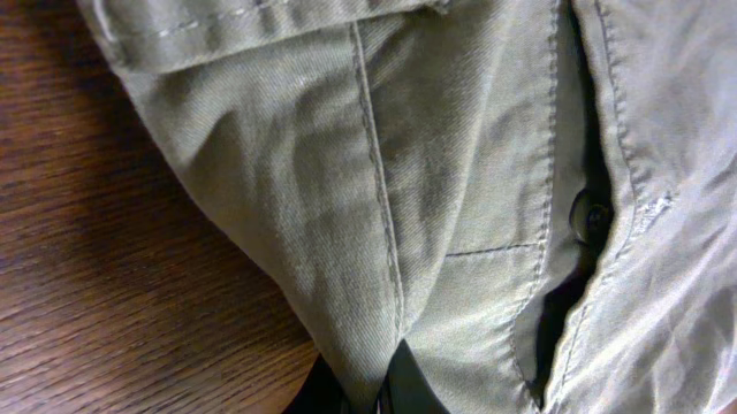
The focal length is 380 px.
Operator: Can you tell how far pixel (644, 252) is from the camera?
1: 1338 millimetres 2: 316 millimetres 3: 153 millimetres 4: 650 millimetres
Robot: 3
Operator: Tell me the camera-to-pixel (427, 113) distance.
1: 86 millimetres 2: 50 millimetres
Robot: 1
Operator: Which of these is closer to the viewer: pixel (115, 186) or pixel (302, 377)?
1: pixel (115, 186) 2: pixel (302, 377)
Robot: 1
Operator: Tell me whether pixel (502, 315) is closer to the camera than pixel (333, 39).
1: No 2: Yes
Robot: 1
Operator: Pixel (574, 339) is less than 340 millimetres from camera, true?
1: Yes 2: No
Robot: 1
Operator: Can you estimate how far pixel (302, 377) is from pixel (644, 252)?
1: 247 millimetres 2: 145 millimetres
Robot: 2
